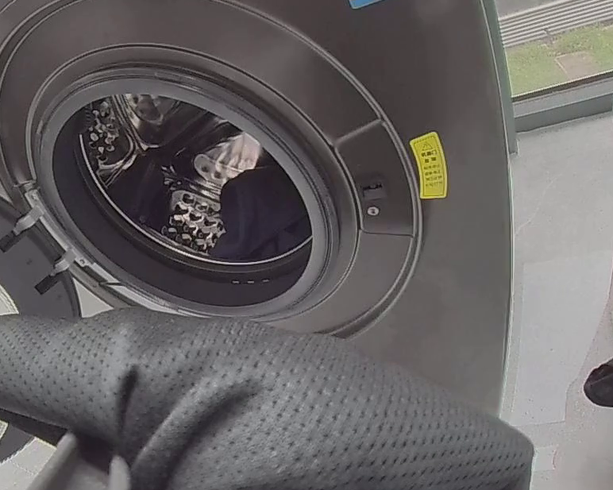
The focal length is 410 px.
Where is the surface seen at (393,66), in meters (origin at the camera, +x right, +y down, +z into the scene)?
(0.058, -0.105, 0.247)

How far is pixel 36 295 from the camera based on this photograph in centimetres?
43.8

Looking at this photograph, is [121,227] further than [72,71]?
Yes

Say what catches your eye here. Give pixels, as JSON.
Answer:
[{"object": "garment", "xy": [274, 420]}]

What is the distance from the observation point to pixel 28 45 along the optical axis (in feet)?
0.854

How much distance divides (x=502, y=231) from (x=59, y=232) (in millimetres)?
472

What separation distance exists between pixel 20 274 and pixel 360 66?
43.5cm

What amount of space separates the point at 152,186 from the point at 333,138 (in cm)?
45.9

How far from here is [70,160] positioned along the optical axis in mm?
408

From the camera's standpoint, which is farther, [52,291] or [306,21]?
[52,291]

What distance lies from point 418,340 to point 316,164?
0.756 ft

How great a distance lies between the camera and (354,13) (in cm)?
22.5

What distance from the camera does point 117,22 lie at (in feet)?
0.800

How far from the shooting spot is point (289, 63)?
0.258 meters

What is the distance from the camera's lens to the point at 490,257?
351mm

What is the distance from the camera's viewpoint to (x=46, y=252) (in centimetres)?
43.7

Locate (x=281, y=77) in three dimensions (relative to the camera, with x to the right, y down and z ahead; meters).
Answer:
(-0.012, -0.112, 0.268)

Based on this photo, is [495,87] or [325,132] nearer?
[495,87]
